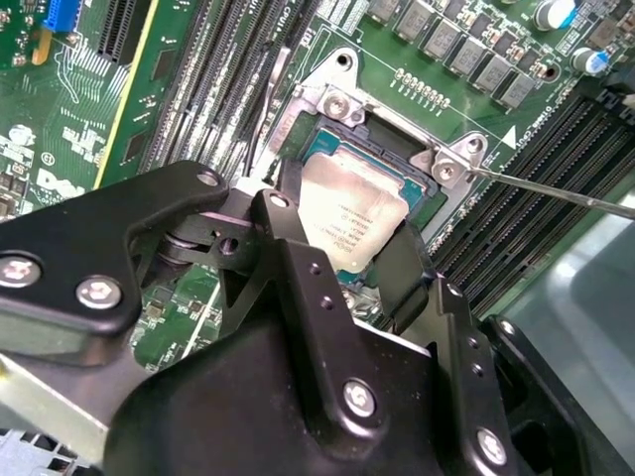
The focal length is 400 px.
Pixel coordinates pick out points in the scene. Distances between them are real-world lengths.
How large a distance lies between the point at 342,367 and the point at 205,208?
0.182 feet

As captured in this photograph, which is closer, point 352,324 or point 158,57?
point 352,324

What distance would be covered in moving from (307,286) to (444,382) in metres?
0.035

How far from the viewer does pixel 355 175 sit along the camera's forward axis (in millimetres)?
141

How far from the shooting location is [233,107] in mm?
139

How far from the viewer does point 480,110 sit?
13.7 cm

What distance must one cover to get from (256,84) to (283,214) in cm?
5.7

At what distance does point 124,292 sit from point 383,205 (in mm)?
99

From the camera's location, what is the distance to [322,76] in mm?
133

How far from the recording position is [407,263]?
13.3cm

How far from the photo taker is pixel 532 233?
0.159 meters

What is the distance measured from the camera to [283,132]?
143mm

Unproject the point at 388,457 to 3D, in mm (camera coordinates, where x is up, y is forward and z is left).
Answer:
(-36, 64, -12)

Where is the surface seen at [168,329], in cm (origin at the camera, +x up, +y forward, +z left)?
(-4.7, 19.5, 7.4)

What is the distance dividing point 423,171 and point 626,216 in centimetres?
7.0

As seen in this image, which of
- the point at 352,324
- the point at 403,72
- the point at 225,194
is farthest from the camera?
the point at 403,72

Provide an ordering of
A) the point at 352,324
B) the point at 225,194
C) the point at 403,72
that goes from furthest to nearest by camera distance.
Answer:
the point at 403,72
the point at 225,194
the point at 352,324

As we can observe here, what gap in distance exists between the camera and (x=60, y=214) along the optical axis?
0.072 metres

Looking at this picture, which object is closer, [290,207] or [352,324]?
[352,324]

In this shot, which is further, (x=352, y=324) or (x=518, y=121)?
(x=518, y=121)

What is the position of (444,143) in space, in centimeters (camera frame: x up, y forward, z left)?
(3.4, 14.4, -4.7)

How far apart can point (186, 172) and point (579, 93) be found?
5.10 inches

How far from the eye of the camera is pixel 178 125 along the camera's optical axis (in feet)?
0.464
